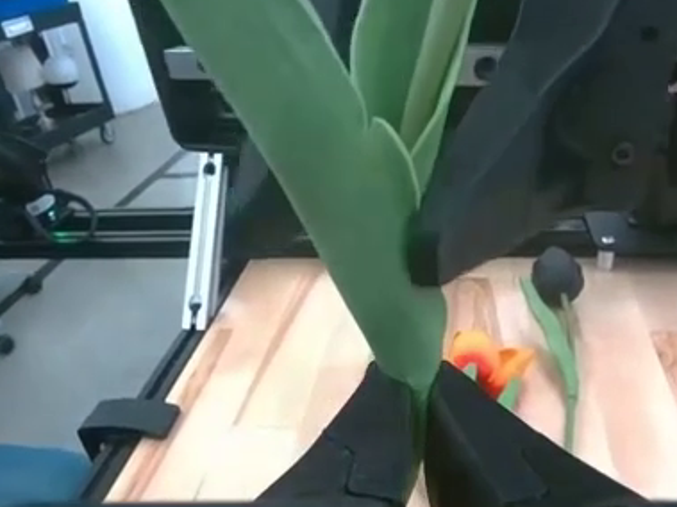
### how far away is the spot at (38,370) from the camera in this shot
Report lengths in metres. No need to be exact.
~1.78 metres

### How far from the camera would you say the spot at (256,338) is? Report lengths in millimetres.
~434 millimetres

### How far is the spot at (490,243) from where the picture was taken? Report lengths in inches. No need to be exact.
~4 inches

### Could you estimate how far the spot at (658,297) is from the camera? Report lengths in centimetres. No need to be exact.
~42 centimetres

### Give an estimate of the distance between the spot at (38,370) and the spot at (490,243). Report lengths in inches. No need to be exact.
~77 inches

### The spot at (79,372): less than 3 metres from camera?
Yes

